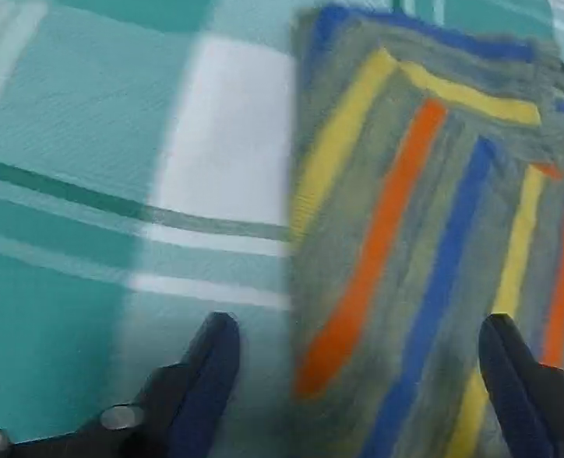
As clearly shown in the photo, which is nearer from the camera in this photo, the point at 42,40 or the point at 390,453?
the point at 390,453

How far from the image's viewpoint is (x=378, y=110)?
0.538 ft

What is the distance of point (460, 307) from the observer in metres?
0.143

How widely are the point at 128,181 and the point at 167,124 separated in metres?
0.024

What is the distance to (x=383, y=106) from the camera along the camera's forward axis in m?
0.165

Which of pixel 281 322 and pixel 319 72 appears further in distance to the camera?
pixel 319 72

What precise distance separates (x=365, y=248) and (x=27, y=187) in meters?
0.108

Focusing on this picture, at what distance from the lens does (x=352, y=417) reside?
0.125 m

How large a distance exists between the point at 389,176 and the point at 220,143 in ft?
0.186

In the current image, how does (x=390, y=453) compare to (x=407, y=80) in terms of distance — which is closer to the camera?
(x=390, y=453)

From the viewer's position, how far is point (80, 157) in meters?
0.142

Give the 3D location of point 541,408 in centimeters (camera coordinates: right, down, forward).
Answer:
(4.6, 3.4, 7.4)

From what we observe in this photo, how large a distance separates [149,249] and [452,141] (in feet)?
0.366

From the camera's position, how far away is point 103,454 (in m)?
0.070

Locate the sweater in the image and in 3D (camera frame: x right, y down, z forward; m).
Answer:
(519, 228), at (0.086, 0.001, 0.158)

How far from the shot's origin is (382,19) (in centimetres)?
18.1

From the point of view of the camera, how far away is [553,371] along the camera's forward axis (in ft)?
0.272

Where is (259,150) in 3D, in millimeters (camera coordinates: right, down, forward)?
(-7, -25, 153)
